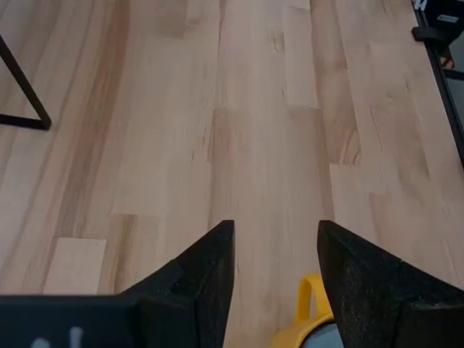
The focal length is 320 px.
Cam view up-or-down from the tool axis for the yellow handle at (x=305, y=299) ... Down
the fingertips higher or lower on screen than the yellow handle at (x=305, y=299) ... Higher
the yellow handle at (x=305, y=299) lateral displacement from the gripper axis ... Right: 3 centimeters
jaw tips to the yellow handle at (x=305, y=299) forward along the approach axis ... 12 centimeters
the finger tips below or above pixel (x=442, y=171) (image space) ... Below
